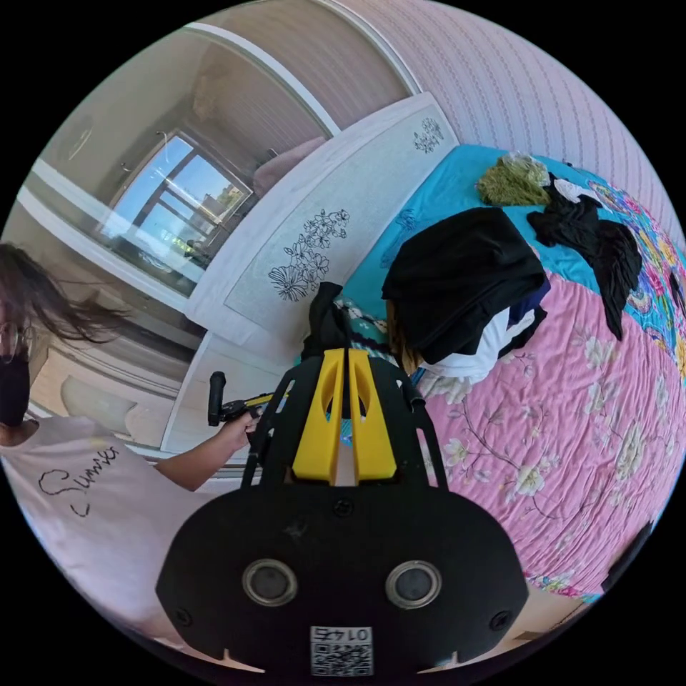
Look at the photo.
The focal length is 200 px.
- Which is nearer in depth, the spot at (479, 237) or the spot at (494, 389)?
- the spot at (479, 237)
- Which is nearer in depth, the spot at (318, 182) or the spot at (244, 384)?
- the spot at (318, 182)
- Which is nearer in depth, the spot at (438, 184) or the spot at (520, 306)?
- the spot at (520, 306)
- Range to the spot at (277, 376)?
- around 116.5 cm
